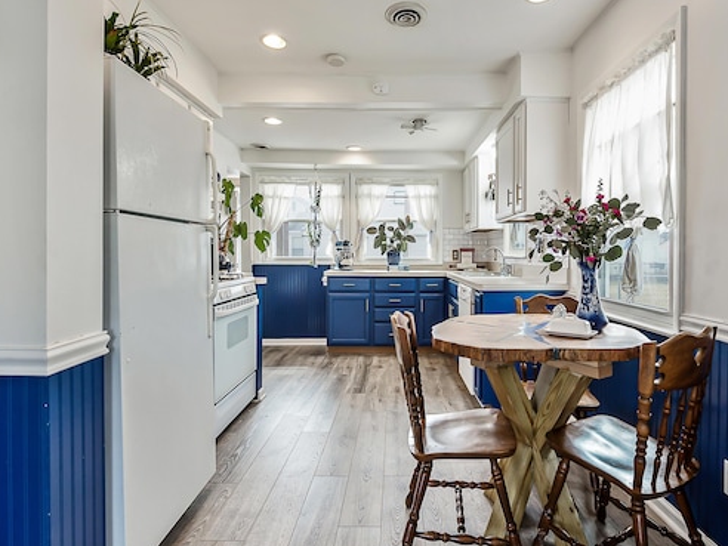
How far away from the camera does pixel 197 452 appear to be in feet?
6.46

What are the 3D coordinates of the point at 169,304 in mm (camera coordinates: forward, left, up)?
(1738, 724, -116)

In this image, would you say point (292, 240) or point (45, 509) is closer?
point (45, 509)

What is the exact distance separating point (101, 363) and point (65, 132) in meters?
0.68

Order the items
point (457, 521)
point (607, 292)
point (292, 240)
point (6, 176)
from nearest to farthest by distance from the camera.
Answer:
point (6, 176), point (457, 521), point (607, 292), point (292, 240)

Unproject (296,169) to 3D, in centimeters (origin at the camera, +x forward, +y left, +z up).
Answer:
(580, 85, 135)

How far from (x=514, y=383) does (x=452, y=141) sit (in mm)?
3845

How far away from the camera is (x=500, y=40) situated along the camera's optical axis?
271cm

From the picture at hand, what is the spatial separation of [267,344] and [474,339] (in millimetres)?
4372

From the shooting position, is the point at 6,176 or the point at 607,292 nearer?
the point at 6,176

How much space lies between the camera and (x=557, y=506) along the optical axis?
1.61m

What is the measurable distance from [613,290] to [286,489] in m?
2.04

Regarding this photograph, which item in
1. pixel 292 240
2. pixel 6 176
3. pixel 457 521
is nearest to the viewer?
pixel 6 176

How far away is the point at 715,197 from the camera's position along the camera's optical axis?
1511mm

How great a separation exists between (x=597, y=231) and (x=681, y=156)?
0.52m

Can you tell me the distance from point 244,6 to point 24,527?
8.02ft

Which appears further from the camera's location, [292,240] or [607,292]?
[292,240]

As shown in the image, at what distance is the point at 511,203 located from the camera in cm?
330

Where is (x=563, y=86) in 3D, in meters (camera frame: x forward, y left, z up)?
(2.84, -1.36, 1.27)

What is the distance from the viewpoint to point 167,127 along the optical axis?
1698 mm

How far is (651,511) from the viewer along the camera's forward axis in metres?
1.87

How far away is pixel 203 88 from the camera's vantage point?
3123mm

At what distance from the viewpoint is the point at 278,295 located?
574cm
